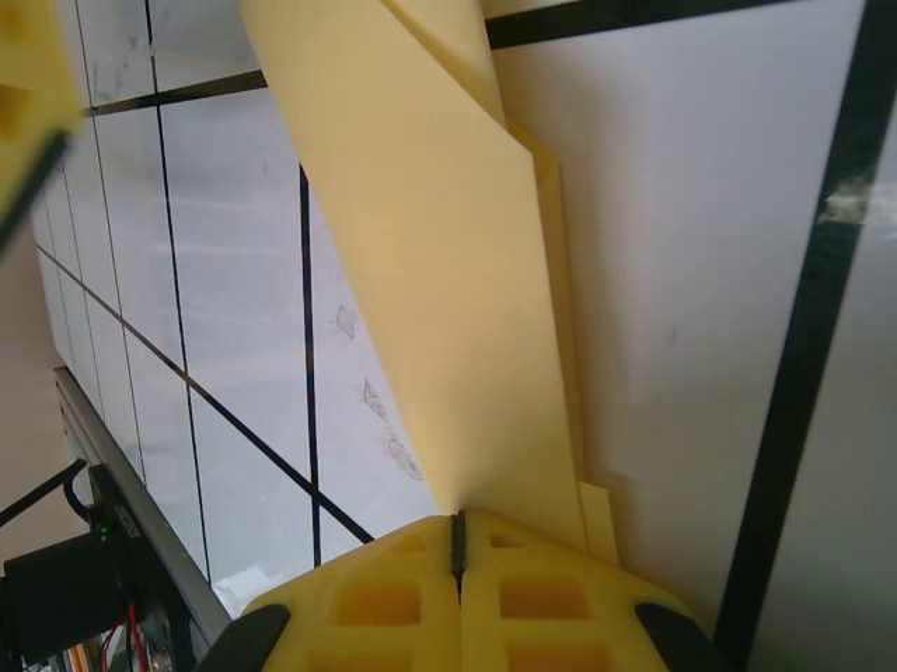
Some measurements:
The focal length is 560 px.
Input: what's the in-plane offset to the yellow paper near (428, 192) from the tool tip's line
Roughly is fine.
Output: left 1 cm, up 6 cm
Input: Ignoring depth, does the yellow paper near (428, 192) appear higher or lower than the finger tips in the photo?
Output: higher
